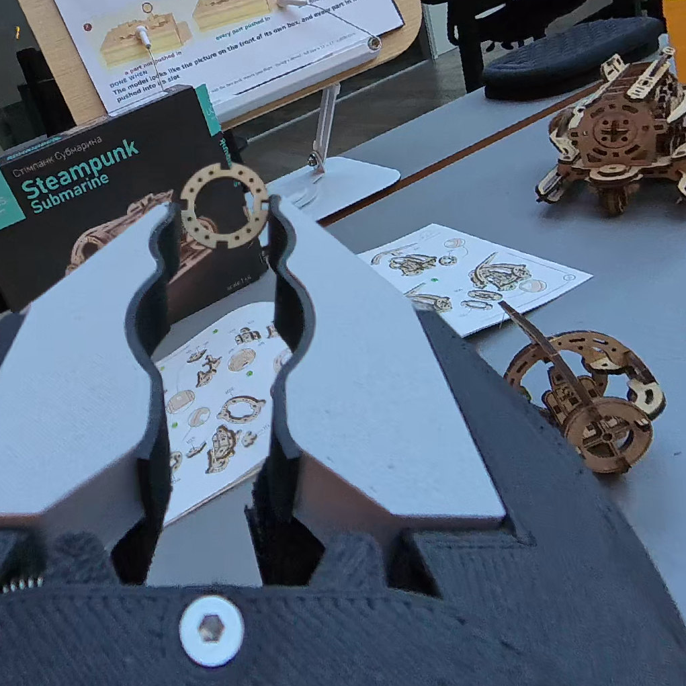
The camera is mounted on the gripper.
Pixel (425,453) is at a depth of 7.8 cm.
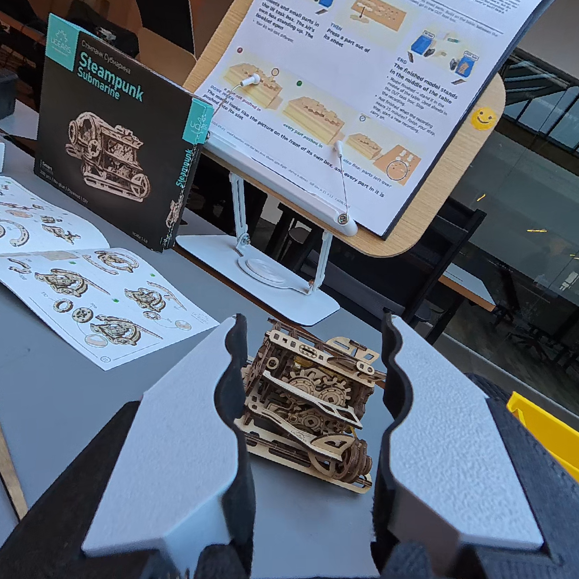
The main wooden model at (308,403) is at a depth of 23.9 cm.
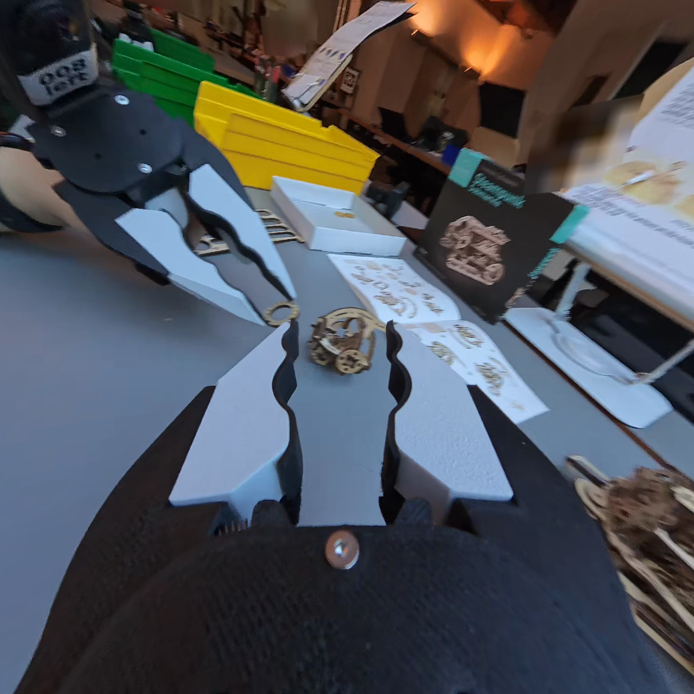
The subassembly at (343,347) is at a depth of 22.9 cm.
